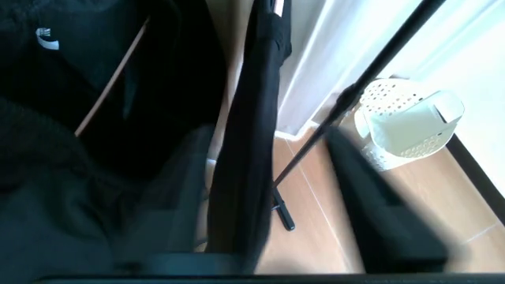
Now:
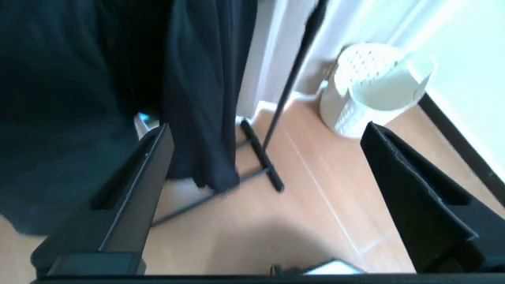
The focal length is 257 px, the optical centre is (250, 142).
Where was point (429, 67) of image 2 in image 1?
[460, 110]
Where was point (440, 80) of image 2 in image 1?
[468, 115]
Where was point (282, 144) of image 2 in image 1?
[295, 177]
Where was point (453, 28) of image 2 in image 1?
[488, 64]
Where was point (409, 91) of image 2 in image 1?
[435, 129]
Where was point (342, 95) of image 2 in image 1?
[363, 134]
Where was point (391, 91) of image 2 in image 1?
[414, 127]
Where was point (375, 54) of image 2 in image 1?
[398, 87]
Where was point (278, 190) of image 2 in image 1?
[289, 228]
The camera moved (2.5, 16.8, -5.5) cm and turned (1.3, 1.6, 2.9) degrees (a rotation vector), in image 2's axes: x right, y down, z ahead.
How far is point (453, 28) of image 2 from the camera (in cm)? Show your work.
In image 1: (488, 64)
Lens distortion: small
With the camera's turn undone = (488, 64) rotated by (-1.3, -1.6, -2.9) degrees = (469, 61)
Disparity in y = 61 − 28 = 33 px
Pixels from centre = 61 − 142 = -81 px
Depth = (focal length × move down − pixels from centre × move ahead) ÷ disparity = (257 × 16.8 − (-81) × (-5.5)) ÷ 33 = (4317.6 − 445.5) ÷ 33 = 3872.1 ÷ 33 = 117.3 cm
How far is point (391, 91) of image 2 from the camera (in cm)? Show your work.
In image 1: (414, 127)
Lens distortion: small
With the camera's turn undone = (414, 127) rotated by (-1.3, -1.6, -2.9) degrees = (403, 125)
Disparity in y = 125 − 91 = 34 px
Pixels from centre = 125 − 142 = -17 px
Depth = (focal length × move down − pixels from centre × move ahead) ÷ disparity = (257 × 16.8 − (-17) × (-5.5)) ÷ 34 = (4317.6 − 93.5) ÷ 34 = 4224.1 ÷ 34 = 124.2 cm
